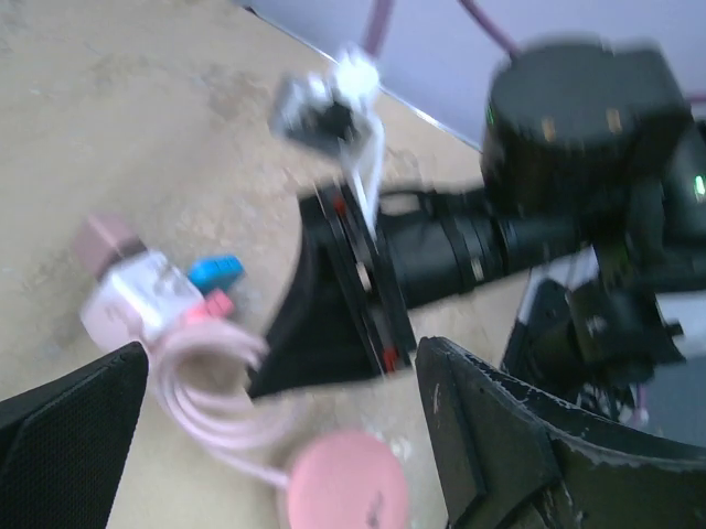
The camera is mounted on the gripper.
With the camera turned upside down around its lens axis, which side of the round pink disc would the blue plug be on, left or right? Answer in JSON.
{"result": "right"}
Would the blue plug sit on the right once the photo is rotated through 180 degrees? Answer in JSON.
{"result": "yes"}
